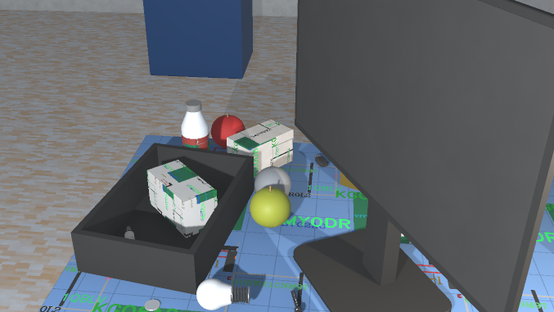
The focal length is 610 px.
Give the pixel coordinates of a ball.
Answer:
[272,179]

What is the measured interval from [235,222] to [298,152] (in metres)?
0.29

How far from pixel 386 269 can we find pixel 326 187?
0.980 ft

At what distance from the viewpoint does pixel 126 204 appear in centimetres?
106.8

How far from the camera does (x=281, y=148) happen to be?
4.029 ft

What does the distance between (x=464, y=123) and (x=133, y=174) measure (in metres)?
0.63

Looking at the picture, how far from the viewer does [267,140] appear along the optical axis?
119.1 centimetres

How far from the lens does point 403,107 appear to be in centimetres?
75.5

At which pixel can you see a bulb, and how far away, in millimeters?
(220, 294), 865 millimeters

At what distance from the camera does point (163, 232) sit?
1.04 m

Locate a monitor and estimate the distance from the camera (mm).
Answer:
[429,133], 716 mm

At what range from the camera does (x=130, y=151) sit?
2.67m

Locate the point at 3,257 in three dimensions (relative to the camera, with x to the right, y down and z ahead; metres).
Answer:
(-0.914, 0.339, 2.022)

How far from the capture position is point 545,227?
1074 mm

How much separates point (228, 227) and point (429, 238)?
38.4cm

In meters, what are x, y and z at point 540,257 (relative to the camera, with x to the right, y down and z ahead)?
(0.424, 0.163, 1.002)

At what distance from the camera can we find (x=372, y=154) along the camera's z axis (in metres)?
0.85

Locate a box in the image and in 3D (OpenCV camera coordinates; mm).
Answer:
(263, 145), at (-25, -21, 1186)
